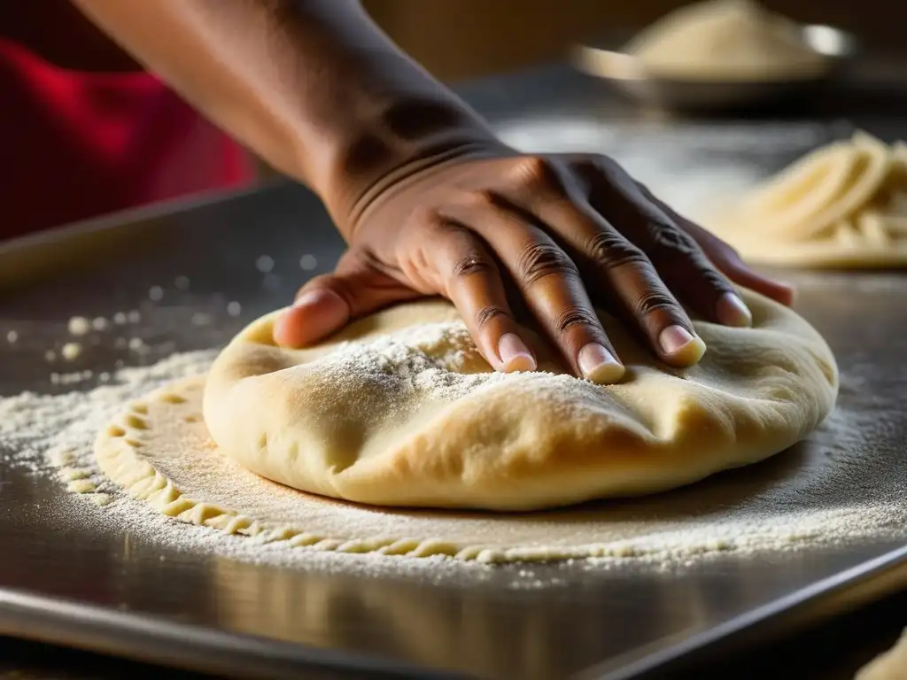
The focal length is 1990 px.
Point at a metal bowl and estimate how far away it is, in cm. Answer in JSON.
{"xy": [713, 89], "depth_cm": 136.9}
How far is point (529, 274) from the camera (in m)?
0.765
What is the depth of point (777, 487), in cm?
72.5
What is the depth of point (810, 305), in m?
0.962
